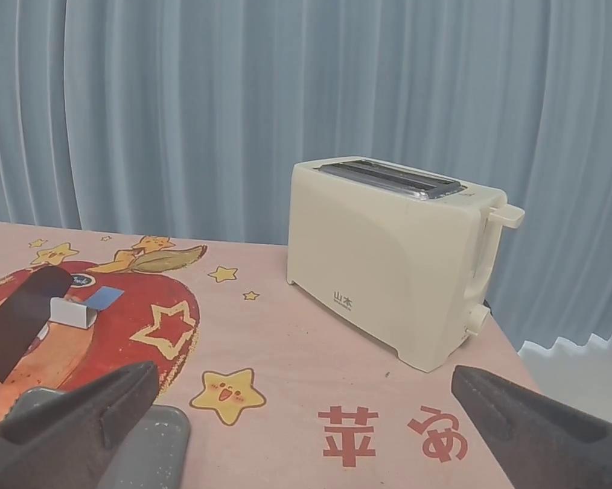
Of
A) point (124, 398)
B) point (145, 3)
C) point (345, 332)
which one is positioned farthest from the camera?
point (145, 3)

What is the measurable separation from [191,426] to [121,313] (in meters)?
0.182

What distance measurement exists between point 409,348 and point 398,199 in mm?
140

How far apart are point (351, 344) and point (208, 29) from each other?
914 millimetres

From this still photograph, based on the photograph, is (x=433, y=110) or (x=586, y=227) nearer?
(x=433, y=110)

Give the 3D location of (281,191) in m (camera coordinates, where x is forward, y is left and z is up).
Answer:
(0.972, 0.077, 0.165)

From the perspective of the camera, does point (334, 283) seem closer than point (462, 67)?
Yes

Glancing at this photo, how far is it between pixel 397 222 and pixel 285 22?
2.606 ft

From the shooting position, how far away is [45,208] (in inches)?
40.99

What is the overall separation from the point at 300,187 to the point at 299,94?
2.009ft

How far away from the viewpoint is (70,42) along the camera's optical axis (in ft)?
2.466

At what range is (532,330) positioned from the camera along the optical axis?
3.847 ft

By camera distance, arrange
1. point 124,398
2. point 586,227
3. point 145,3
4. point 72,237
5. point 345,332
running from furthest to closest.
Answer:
1. point 586,227
2. point 145,3
3. point 72,237
4. point 345,332
5. point 124,398

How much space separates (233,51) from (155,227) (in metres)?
0.661

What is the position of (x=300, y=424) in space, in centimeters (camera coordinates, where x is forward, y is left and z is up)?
(23.1, 0.5, -14.2)

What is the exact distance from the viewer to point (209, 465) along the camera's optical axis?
0.635ft

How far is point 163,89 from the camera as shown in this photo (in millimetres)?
857

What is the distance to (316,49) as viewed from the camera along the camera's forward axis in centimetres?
78.3

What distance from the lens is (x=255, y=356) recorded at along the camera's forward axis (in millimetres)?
296

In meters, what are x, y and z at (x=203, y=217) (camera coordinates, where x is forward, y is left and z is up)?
(1.028, 0.345, 0.088)

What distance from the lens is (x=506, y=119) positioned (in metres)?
0.834

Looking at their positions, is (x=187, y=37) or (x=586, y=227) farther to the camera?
(x=586, y=227)

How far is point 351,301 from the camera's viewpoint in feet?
1.058
